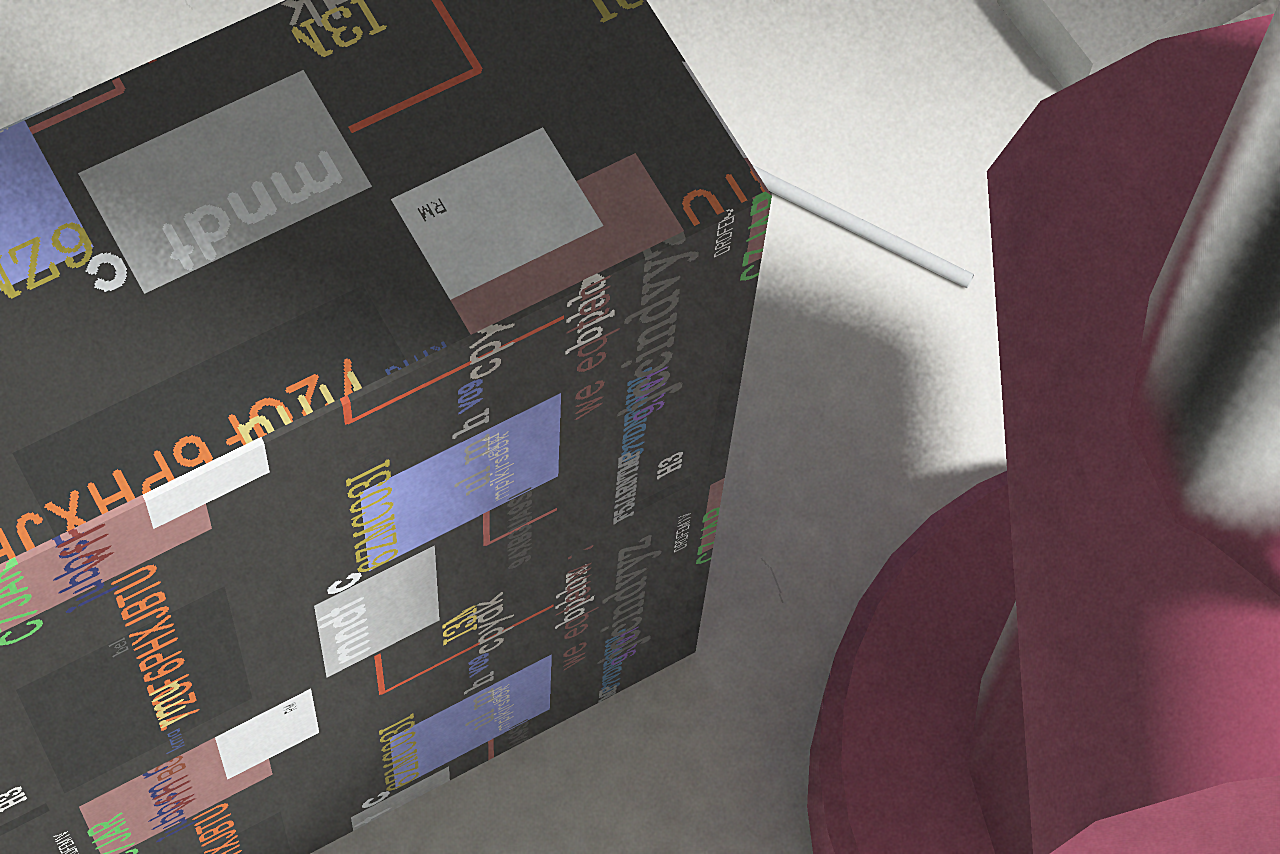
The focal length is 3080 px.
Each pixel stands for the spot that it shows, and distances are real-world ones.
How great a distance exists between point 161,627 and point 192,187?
72mm

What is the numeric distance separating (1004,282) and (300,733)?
0.526 ft

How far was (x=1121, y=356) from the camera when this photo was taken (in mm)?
455

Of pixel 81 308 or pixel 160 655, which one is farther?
pixel 160 655

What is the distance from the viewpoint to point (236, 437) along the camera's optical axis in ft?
1.45

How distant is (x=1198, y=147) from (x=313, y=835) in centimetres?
25.5

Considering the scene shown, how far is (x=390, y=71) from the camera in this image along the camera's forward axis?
0.47m

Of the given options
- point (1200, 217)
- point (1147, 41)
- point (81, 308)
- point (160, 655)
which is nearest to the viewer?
point (1200, 217)

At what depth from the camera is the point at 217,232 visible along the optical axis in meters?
0.45

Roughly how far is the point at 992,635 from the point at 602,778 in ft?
0.29

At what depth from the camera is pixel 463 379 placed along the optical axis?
459 millimetres

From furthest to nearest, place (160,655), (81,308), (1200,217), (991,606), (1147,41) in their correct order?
(1147,41)
(991,606)
(160,655)
(81,308)
(1200,217)

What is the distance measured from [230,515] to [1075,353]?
0.13 m

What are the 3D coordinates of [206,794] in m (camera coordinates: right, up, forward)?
(-0.079, -0.067, 0.564)

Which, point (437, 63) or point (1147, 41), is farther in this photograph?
point (1147, 41)

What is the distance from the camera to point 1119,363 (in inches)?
17.92

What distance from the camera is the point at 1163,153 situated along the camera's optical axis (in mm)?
459

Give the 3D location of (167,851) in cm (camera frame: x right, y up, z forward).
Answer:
(-8.9, -8.0, 58.1)

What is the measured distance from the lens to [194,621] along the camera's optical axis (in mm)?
487

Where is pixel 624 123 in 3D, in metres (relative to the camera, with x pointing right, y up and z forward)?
(-0.002, 0.046, 0.463)

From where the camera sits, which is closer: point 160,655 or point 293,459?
point 293,459

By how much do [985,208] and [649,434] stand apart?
7.81 inches

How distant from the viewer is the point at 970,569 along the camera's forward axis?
626 mm
